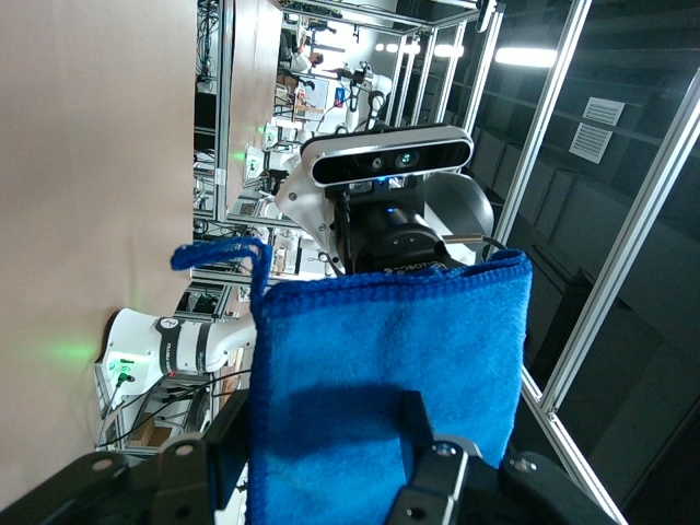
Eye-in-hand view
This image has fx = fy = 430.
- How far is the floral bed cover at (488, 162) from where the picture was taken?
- I can't find the floral bed cover in this picture.
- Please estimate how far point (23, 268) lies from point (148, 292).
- Around 54.7 centimetres.
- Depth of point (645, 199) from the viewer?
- Around 90.8 centimetres.
